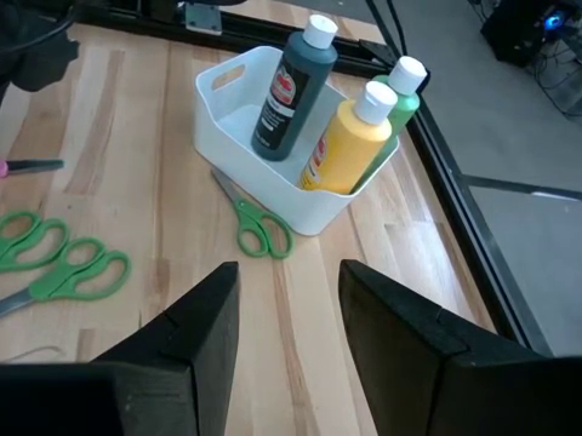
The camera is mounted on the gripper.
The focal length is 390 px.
The distance from the camera to the white tub located at (237, 121) exceeds that to the surface at (207, 147) by 63 mm.
Along the camera's viewing axis, the surface at (521, 287) is 1795 mm out.
The distance from the camera to the surface at (537, 204) is 2221 mm.
Of the two, the surface at (58, 138) and the surface at (317, 133), the farther is the surface at (317, 133).
In camera coordinates, the surface at (102, 125) has a depth of 411 mm.
distance from the surface at (58, 138) to the white tub located at (237, 121) is roughly 198 mm
